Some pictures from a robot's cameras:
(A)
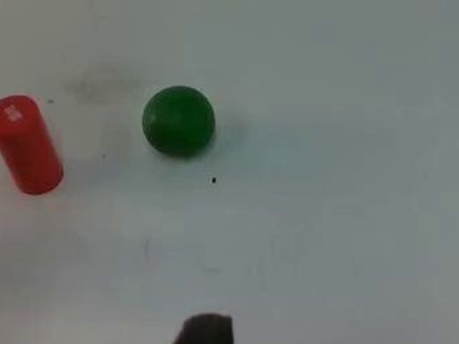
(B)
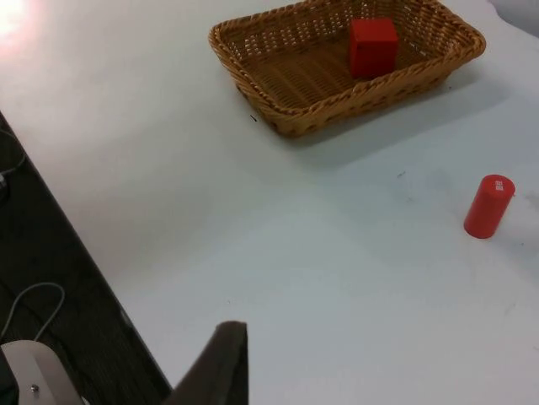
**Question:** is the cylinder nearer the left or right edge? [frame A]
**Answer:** left

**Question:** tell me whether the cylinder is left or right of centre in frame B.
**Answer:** right

